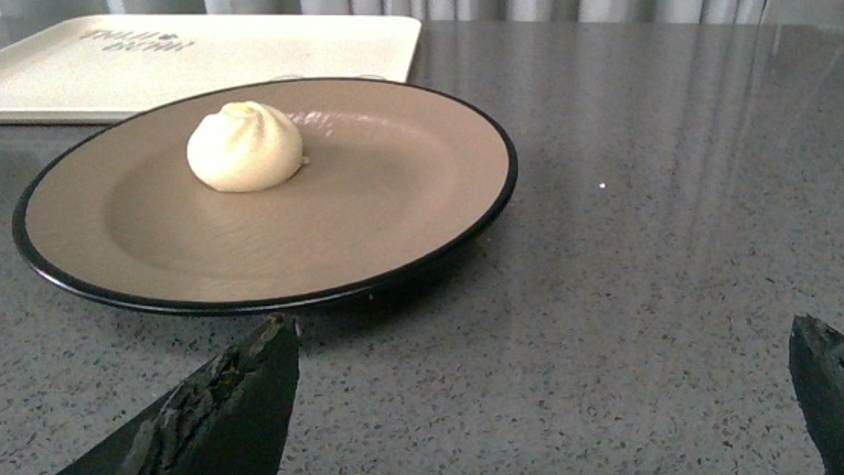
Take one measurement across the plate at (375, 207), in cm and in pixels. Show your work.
True size ≈ 20.9 cm
Edge pixels: (14, 216), (517, 177)
Size in the image = √((517 − 14)² + (216 − 177)²) = 505 px
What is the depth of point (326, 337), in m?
0.259
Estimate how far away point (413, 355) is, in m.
0.250
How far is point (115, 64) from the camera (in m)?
0.567
